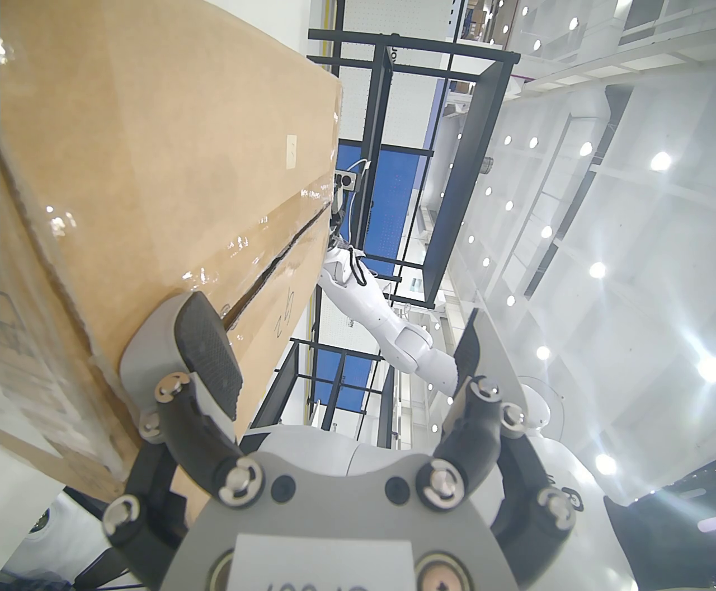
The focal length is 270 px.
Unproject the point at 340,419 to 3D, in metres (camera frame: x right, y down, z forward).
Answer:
(-0.022, 1.837, 4.110)

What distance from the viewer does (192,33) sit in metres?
0.072

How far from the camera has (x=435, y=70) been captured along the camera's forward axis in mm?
940

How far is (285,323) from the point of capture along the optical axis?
24.7 centimetres

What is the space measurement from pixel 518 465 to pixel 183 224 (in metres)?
0.126

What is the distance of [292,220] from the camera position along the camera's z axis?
0.669ft

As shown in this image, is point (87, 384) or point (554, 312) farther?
point (554, 312)

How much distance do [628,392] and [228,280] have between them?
491.1cm

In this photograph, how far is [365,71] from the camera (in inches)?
94.35

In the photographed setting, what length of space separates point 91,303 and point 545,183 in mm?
6067

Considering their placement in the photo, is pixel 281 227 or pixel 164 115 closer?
pixel 164 115

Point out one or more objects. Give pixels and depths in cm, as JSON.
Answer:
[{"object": "box", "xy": [140, 168], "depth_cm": 6.8}]

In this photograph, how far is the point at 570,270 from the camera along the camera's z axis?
13.656ft

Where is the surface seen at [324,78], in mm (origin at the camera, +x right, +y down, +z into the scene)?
(-14, -183, 213)

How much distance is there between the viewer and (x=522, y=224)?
4841 mm

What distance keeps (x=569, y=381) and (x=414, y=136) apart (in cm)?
419.4

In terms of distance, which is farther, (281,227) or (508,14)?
(508,14)

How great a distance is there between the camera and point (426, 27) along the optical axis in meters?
2.092
